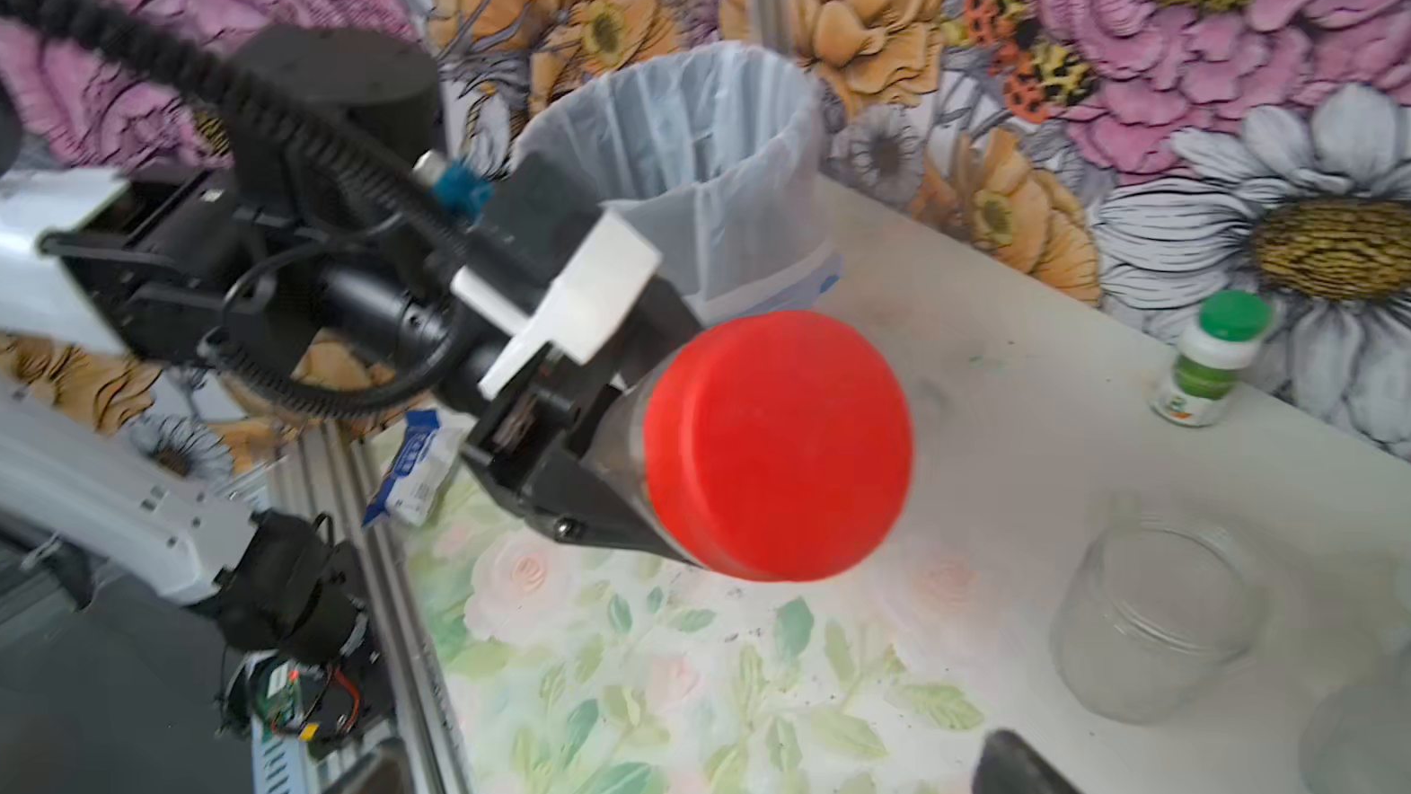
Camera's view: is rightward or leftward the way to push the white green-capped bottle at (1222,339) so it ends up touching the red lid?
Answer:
Leftward.
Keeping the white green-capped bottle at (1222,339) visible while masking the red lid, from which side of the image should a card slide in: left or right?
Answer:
Left.
